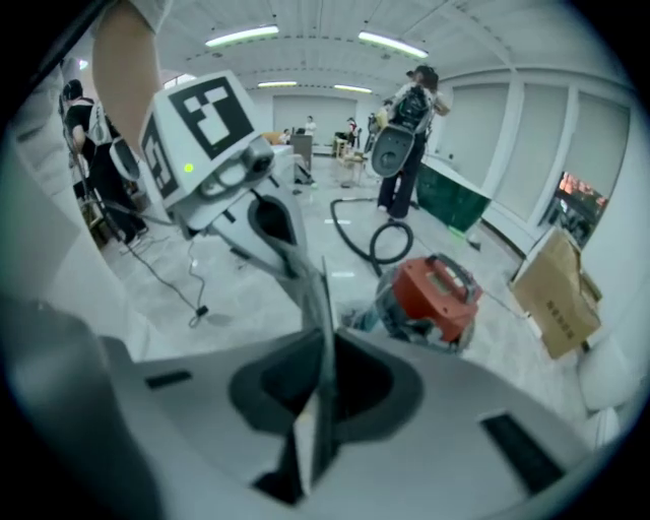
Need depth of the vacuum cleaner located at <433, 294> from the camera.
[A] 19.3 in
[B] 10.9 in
[B] 10.9 in
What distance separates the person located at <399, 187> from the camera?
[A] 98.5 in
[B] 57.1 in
[B] 57.1 in
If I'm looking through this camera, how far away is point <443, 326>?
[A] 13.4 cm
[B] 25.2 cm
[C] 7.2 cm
[B] 25.2 cm
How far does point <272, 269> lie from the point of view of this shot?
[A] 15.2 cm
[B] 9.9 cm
[A] 15.2 cm
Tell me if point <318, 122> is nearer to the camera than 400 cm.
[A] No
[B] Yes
[A] No
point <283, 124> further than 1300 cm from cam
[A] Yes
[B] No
[B] No
